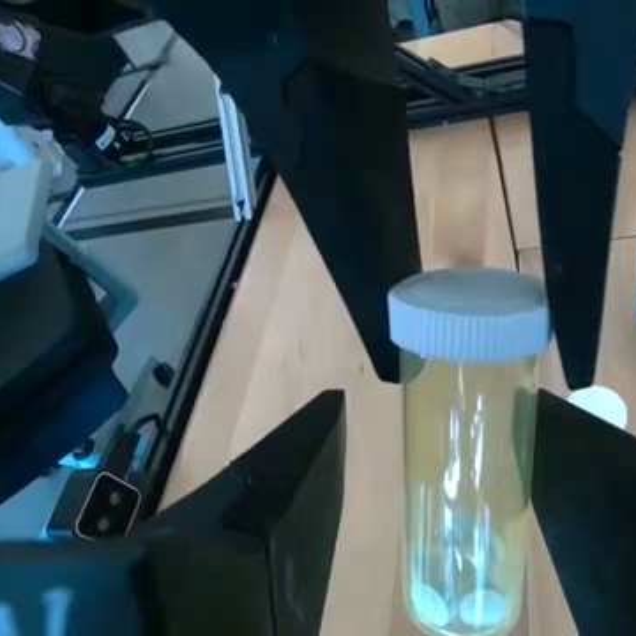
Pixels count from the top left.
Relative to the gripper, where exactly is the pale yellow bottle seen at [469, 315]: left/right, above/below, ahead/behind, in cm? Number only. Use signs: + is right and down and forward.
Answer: [+0.0, -2.8, -2.2]
